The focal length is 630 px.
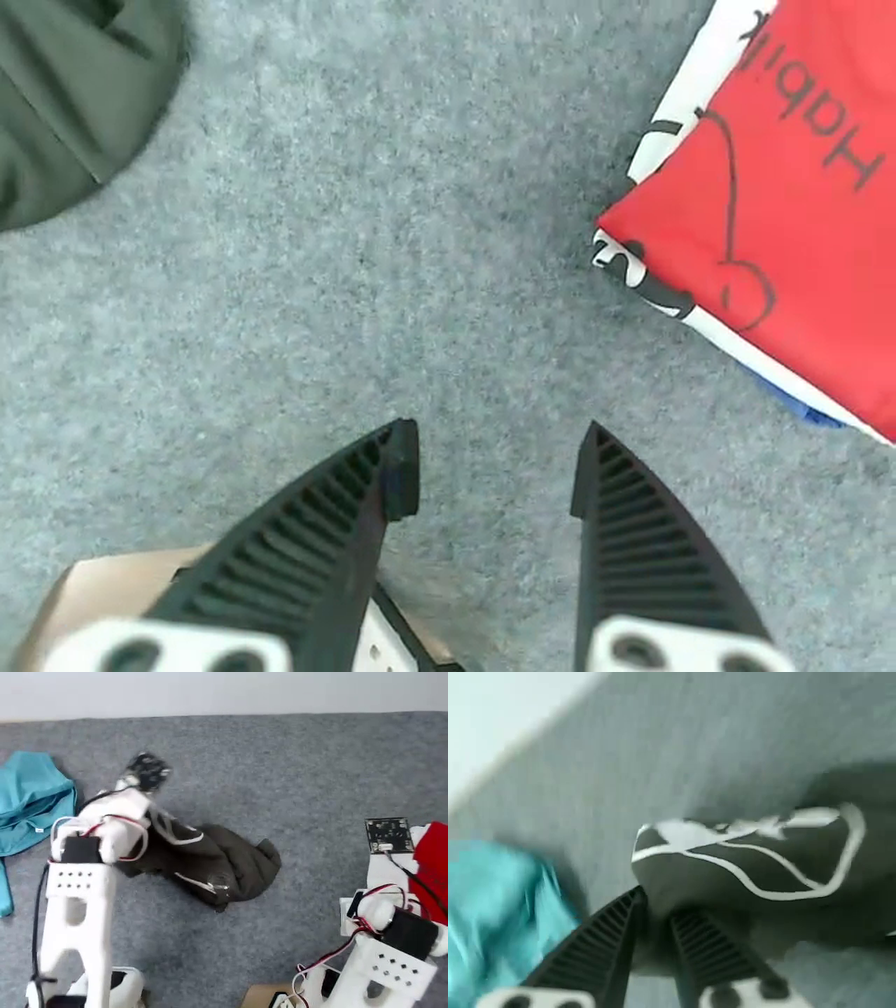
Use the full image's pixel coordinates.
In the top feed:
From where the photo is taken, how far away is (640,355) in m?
0.25

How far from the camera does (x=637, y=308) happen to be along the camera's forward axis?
0.802 feet

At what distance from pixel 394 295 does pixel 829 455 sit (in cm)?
18.9

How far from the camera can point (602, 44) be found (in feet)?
0.76

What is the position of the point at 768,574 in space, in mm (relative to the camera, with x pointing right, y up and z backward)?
(135, -101, -264)

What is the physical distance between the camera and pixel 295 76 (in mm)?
222

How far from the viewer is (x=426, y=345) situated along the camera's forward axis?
238 mm

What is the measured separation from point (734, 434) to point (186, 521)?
21.4cm

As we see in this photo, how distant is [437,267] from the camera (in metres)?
0.23

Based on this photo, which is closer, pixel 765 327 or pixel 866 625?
pixel 765 327

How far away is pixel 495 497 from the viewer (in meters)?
0.25

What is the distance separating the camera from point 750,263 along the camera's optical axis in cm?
20.5

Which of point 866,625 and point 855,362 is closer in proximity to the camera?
point 855,362

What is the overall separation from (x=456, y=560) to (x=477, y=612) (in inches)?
0.92

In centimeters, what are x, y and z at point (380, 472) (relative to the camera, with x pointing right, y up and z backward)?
(-1.2, -2.6, -11.8)

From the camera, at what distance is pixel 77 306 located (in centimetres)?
22.3

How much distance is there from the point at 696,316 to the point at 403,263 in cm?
10.4

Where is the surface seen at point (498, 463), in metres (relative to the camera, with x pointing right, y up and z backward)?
(0.021, -0.051, -0.245)

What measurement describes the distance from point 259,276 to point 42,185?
77 millimetres

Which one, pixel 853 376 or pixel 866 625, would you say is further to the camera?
pixel 866 625

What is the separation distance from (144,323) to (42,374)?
0.128ft
